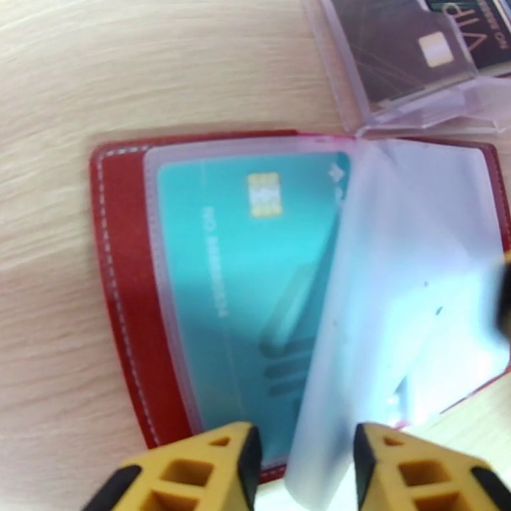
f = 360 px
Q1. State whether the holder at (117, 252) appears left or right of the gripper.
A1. Left

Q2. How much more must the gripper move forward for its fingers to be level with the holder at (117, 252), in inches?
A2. 0.6 inches

